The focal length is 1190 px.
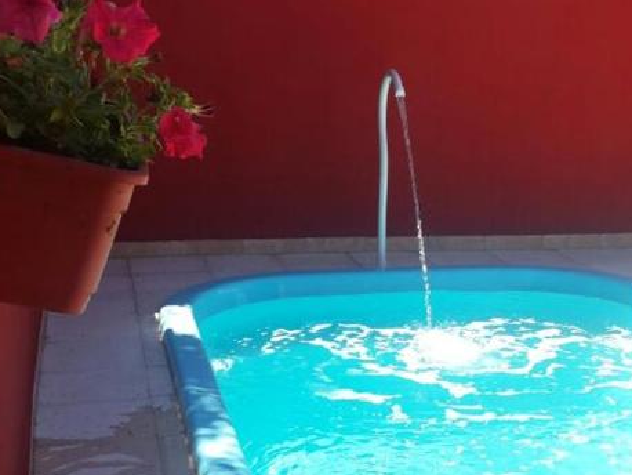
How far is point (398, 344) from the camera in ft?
18.7

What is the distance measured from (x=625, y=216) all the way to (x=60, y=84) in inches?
232

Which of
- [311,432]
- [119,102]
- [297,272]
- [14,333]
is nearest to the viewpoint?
[119,102]

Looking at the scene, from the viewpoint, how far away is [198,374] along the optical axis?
4378mm

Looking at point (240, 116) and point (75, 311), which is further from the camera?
point (240, 116)

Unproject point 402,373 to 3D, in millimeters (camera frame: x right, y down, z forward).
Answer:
(386, 603, 5390)

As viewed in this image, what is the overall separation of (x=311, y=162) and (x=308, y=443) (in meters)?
2.19

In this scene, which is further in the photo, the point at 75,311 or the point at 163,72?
the point at 163,72

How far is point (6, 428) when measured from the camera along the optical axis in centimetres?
310

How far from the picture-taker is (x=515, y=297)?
6174mm

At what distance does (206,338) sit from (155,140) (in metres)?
3.88

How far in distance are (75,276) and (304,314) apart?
4.33 meters

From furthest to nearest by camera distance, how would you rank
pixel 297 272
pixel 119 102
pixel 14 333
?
pixel 297 272 → pixel 14 333 → pixel 119 102

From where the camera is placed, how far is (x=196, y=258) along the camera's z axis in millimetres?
6401

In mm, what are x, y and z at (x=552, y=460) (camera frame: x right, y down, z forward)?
(896, 838, 4589)

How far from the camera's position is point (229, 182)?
652 cm

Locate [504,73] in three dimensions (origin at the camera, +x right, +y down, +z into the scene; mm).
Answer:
(1075, -932, 6727)

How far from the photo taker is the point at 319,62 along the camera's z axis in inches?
255

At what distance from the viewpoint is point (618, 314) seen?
5.94m

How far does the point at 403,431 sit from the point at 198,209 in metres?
2.17

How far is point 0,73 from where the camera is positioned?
5.15 feet

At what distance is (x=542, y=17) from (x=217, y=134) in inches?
77.9

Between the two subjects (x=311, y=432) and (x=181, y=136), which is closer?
(x=181, y=136)
